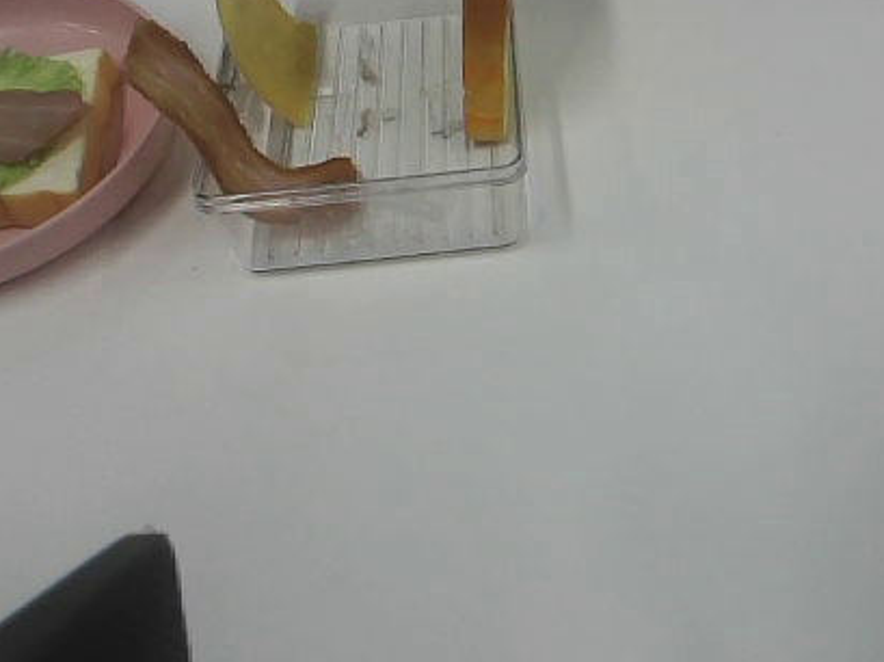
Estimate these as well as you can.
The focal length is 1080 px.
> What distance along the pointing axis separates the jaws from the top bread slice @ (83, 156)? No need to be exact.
0.38m ahead.
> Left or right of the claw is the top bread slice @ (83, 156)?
It's left for the top bread slice @ (83, 156).
